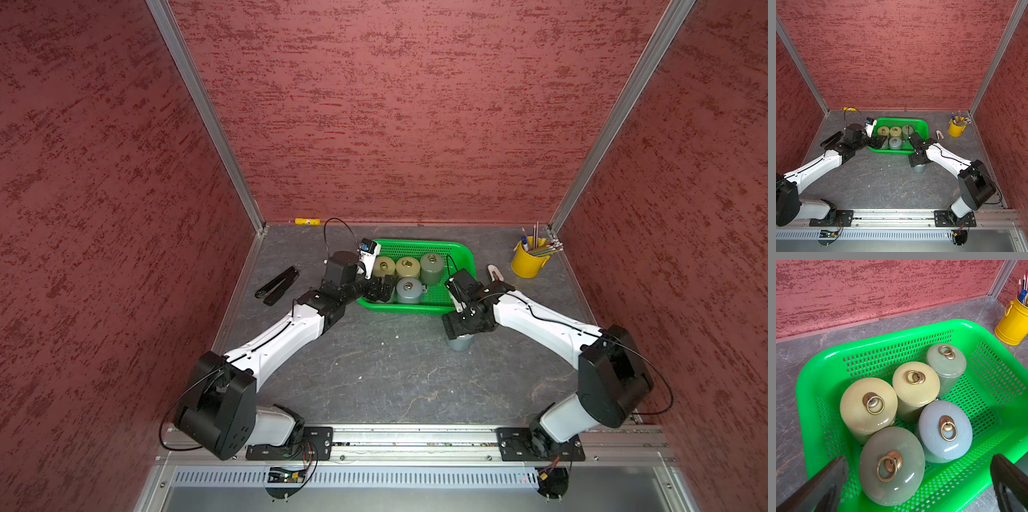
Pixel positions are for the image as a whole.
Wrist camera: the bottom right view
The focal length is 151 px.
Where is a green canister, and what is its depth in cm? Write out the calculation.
Location: (891, 485)
Edge pixels: (859, 463), (924, 469)
Apparent span = sqrt((924 - 859)^2 + (469 - 463)^2) = 65 px
Actual span: about 7.8 cm
Distance from the camera = focal length * actual span / apparent span = 151 * 7.8 / 65 = 18.1 cm
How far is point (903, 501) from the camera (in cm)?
17.0
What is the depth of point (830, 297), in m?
0.378
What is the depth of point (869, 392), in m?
0.217
